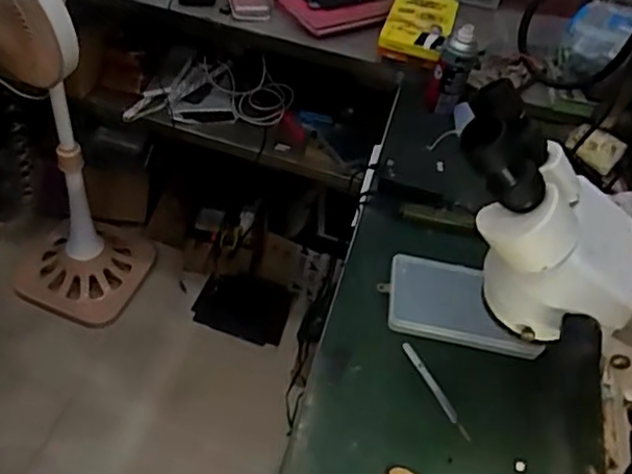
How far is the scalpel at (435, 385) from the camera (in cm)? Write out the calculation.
Edges: (403, 342), (470, 441)
Real size ≈ 13.0 cm
Size in pixels = sqrt((470 - 403)^2 + (441 - 342)^2) = 120 px
Focal length ≈ 650 px
Distance = focal length * real size / size in pixels = 650 * 13.0 / 120 = 70.4 cm
